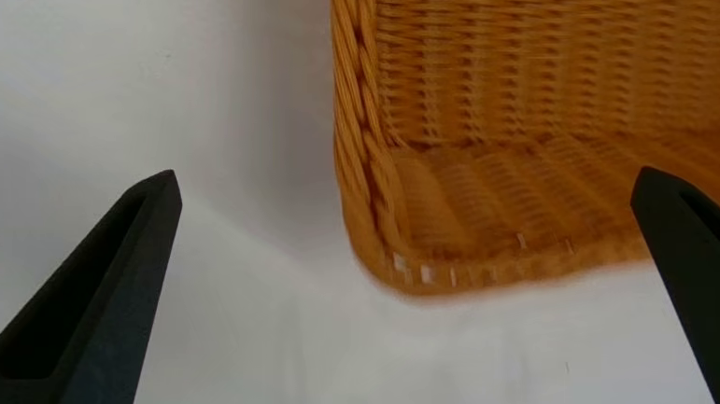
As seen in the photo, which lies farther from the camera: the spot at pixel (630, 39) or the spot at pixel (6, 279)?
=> The spot at pixel (630, 39).
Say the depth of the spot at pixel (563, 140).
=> 28.0 cm.
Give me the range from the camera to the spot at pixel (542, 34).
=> 26.5 cm.
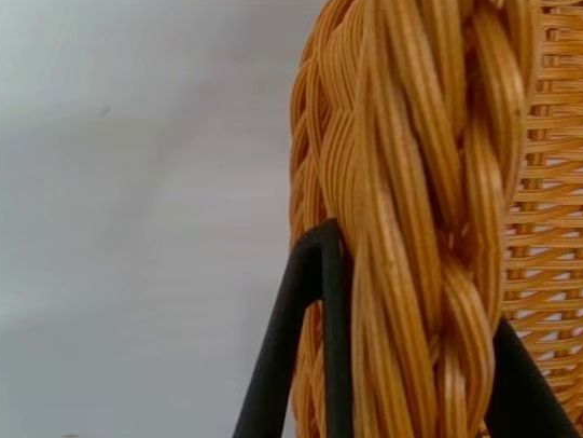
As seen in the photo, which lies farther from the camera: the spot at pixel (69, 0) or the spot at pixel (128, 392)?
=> The spot at pixel (128, 392).
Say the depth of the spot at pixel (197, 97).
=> 19.1 cm.
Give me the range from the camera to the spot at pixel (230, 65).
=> 19.3 cm.
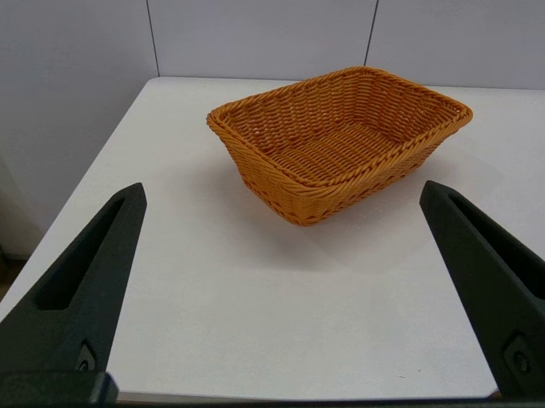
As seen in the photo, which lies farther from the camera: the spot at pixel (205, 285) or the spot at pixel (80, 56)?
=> The spot at pixel (80, 56).
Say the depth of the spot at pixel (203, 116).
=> 56.4 cm.
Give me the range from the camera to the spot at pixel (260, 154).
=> 36.6 cm.
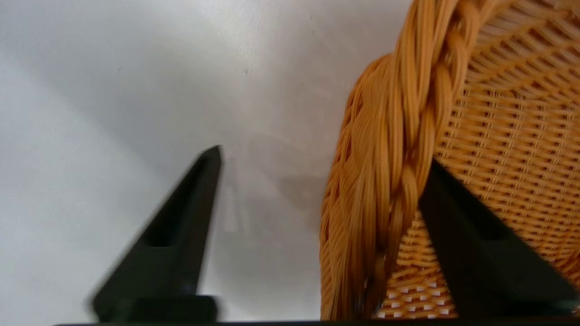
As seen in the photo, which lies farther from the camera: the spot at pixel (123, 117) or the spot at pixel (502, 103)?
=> The spot at pixel (502, 103).
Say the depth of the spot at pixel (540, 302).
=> 6.2 cm.
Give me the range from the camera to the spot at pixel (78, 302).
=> 14.8 cm.
